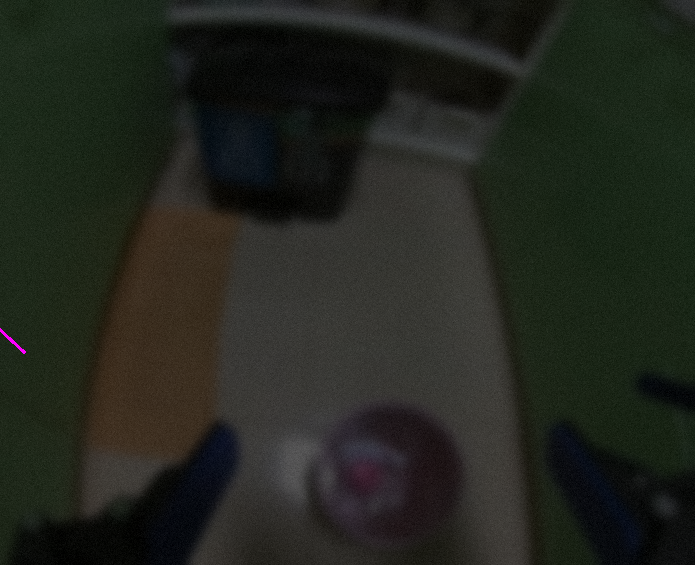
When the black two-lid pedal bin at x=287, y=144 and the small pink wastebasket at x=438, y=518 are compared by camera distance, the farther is the black two-lid pedal bin.
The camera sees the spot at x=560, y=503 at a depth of 52.0 cm.
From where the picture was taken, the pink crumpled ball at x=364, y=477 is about 57.6 cm away.
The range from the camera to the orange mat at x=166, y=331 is 71.3 cm.
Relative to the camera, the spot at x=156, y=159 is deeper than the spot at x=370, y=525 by 35.5 cm.
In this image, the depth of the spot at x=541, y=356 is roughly 67.9 cm.
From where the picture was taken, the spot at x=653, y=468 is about 33.8 cm away.
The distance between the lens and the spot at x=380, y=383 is 73.0 cm.
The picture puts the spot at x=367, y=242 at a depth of 92.2 cm.
